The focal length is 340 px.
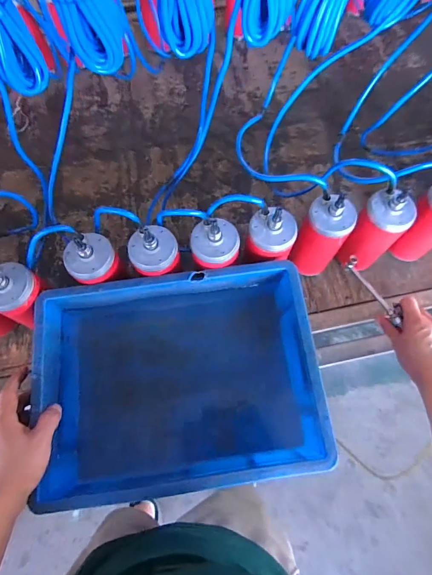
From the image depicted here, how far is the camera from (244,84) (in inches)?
33.49

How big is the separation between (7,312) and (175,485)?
0.337 m

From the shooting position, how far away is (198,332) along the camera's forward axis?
0.604 metres

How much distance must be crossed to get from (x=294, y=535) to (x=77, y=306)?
44.85 inches

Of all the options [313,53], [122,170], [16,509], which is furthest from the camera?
[122,170]

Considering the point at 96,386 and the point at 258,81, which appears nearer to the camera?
the point at 96,386

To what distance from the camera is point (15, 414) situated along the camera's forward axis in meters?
0.451

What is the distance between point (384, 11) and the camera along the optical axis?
44.7cm

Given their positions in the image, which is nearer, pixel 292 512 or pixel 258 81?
pixel 258 81

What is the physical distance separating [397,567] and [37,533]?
3.999ft

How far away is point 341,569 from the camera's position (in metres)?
1.128

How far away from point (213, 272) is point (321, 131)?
1.679ft

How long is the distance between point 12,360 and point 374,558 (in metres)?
1.314

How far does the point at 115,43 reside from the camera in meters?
0.405

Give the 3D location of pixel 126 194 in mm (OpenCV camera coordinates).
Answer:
(-194, -200, 737)

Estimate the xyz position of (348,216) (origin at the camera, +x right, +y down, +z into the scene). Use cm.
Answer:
(20.6, -11.1, 53.0)

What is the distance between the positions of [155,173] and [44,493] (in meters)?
0.620

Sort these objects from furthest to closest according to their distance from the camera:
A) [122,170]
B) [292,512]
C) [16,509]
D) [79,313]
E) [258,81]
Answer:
[292,512] > [258,81] > [122,170] > [79,313] > [16,509]

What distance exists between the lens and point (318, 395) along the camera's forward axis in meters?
0.467

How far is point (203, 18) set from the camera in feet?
1.340

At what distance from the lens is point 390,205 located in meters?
0.530

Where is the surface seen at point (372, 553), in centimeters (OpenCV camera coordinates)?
(53.2, 90.5, 115.8)
